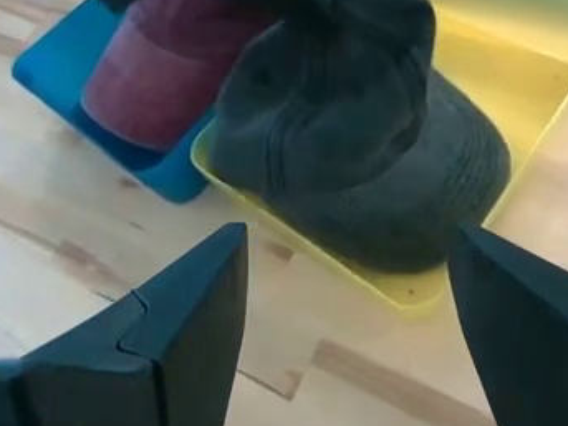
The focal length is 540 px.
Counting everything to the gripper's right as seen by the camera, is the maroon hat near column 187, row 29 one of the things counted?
no
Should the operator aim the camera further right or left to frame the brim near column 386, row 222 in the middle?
right
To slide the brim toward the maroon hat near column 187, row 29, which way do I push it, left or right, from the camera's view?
left
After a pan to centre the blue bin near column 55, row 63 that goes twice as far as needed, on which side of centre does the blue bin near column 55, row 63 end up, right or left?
right
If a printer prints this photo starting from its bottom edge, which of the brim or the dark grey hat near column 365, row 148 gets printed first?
the brim
